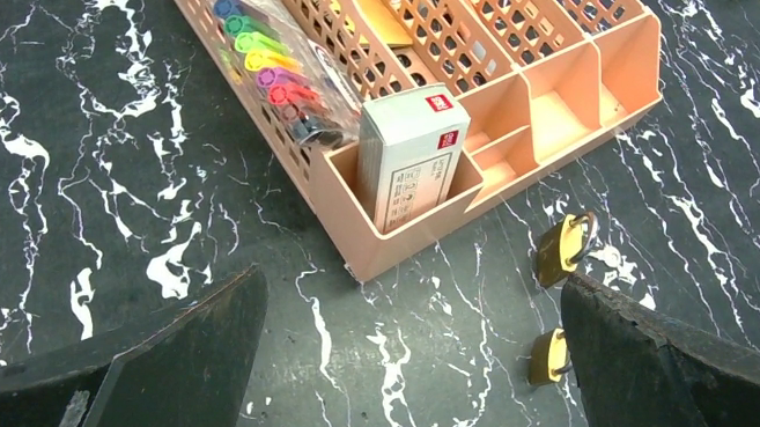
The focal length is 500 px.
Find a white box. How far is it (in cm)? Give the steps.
Location: (411, 166)
Edges: (358, 156), (459, 161)
Apparent size = √((459 - 358)² + (161 - 156)²) = 101 px
Real size ≈ 6.2 cm
Depth = focal length · real size / apparent size = 500 · 6.2 / 101 = 30.7 cm
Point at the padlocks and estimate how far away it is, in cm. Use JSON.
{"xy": [562, 250], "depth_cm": 37.2}
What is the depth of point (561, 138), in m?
0.434
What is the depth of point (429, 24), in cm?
42.2
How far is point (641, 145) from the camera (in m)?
0.487
